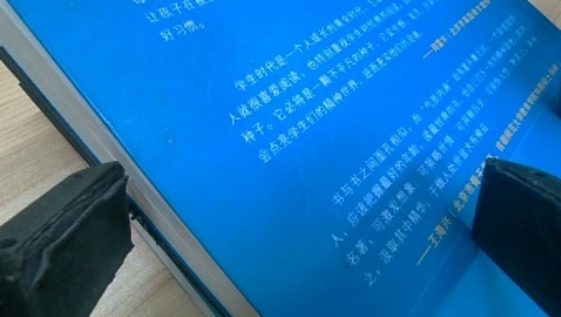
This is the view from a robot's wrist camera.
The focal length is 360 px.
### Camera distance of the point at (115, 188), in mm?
76 mm from the camera.

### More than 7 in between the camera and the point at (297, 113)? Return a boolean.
False

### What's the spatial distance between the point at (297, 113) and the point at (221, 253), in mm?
It comes to 39 mm.

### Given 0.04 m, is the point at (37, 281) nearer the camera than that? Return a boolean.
False

